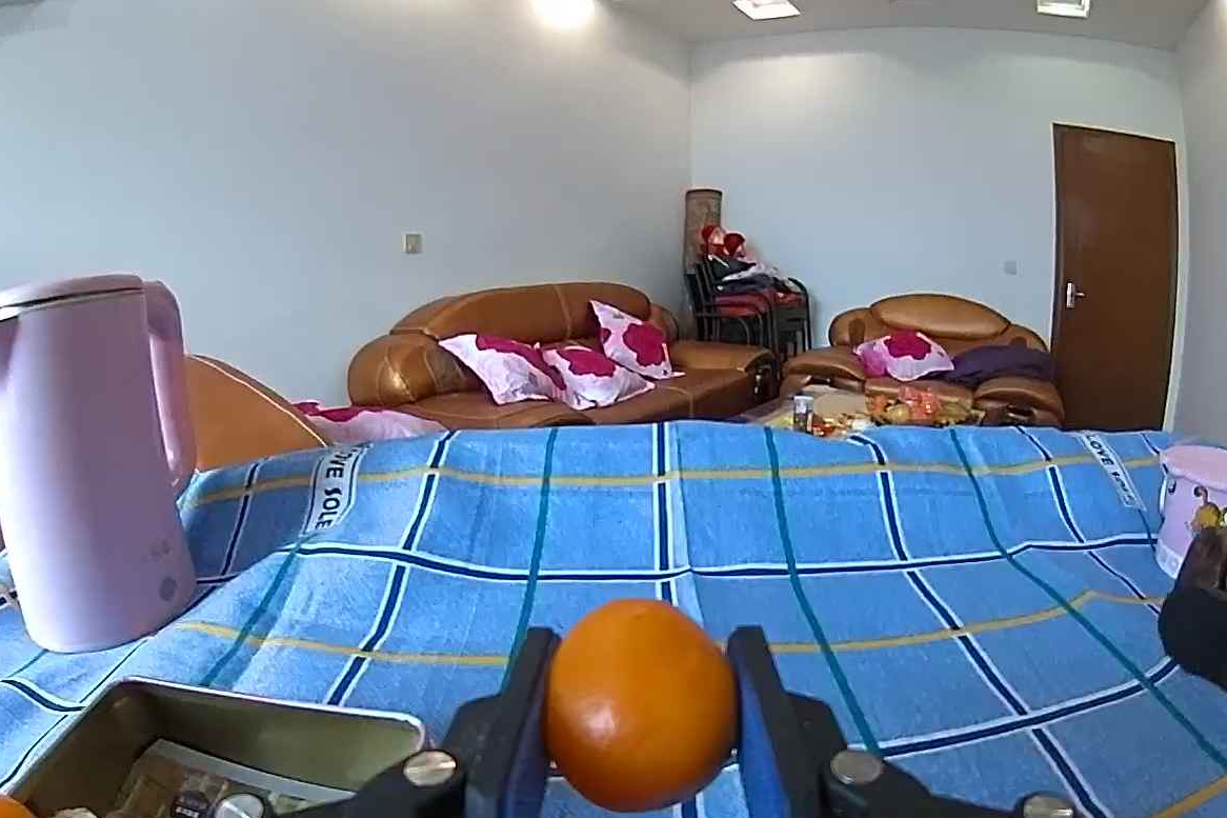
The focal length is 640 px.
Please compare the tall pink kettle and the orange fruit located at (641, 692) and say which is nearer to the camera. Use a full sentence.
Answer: Weighing the tall pink kettle against the orange fruit located at (641, 692) for camera distance, the nearer is the orange fruit.
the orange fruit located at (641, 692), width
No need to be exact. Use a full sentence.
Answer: From the image, the width of the orange fruit located at (641, 692) is estimated at 3cm.
